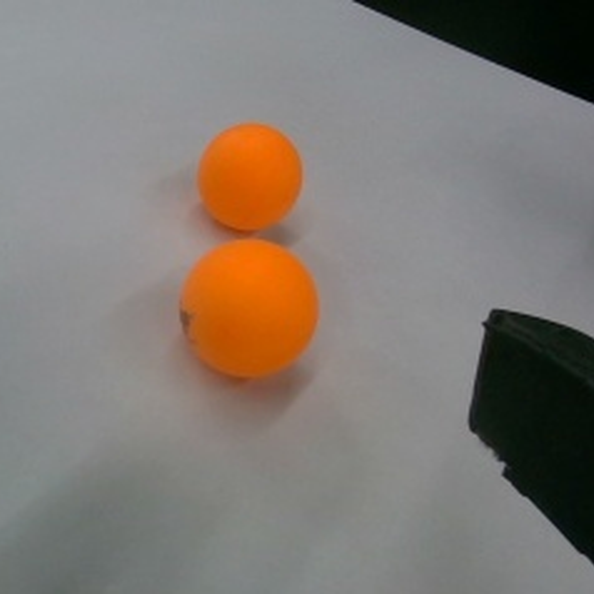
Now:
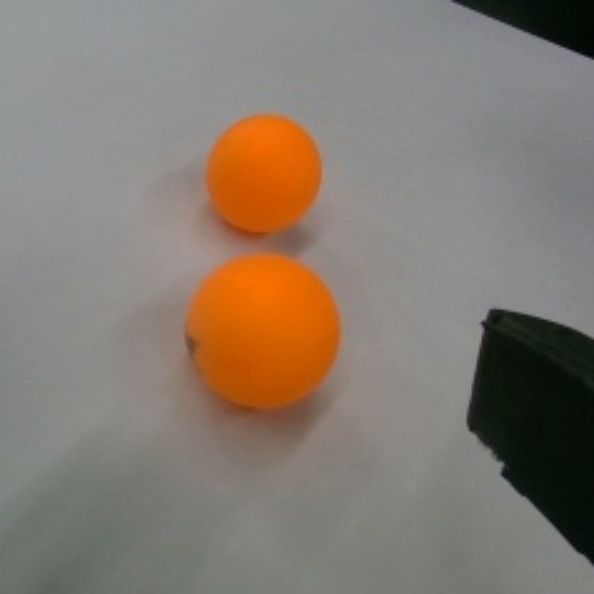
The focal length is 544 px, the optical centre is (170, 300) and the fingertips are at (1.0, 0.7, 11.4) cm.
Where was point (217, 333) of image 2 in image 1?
[209, 308]
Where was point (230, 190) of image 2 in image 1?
[220, 192]
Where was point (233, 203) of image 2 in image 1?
[222, 203]
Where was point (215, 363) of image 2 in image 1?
[208, 335]
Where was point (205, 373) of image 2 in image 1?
[198, 344]
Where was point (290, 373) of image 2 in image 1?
[275, 345]
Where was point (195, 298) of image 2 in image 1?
[189, 279]
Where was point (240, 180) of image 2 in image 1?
[229, 183]
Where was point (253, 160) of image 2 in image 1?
[240, 163]
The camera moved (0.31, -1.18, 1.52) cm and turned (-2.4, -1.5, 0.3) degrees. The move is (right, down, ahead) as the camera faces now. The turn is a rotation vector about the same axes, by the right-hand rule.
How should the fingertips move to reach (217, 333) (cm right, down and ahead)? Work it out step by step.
Same point in image 1: (209, 308)
Lens distortion: small
With the camera's turn undone = (209, 308) rotated by (2.4, 1.5, -0.3) degrees = (223, 285)
Disparity in y = 285 - 333 = -48 px
Pixels from centre = 285 - 300 = -15 px
Depth = (focal length · move down - pixels from centre · move ahead) / disparity = (544 · (-1.18) - (-15) · 1.52) / (-48) = (-641.92 - (-22.8)) / (-48) = -619.12 / (-48) = 12.9 cm
Right of the camera = (x - centre x) · depth / focal length = (217 - 170) · 12.9 / 544 = 1.1 cm
Down from the camera = (y - centre y) · depth / focal length = (333 - 300) · 12.9 / 544 = 0.8 cm
Offset = (right, down, depth) - fingertips = (1.1, 0.8, 12.9) - (1.0, 0.7, 11.4) = (0.1, 0.1, 1.5) cm
Between the fingers? maybe
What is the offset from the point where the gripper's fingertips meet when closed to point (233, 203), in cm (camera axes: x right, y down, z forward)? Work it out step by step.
Same point in image 1: (222, 203)
Lens distortion: small
With the camera's turn undone = (222, 203) rotated by (2.4, 1.5, -0.3) degrees = (236, 179)
Disparity in y = 179 - 203 = -24 px
Pixels from centre = 179 - 300 = -121 px
Depth = (focal length · move down - pixels from centre · move ahead) / disparity = (544 · (-1.18) - (-121) · 1.52) / (-24) = (-641.92 - (-183.92)) / (-24) = -458 / (-24) = 19.1 cm
Right of the camera = (x - centre x) · depth / focal length = (233 - 170) · 19.1 / 544 = 2.2 cm
Down from the camera = (y - centre y) · depth / focal length = (203 - 300) · 19.1 / 544 = -3.4 cm
Offset = (right, down, depth) - fingertips = (2.2, -3.4, 19.1) - (1.0, 0.7, 11.4) = (1.2, -4.1, 7.7) cm
Between the fingers? no
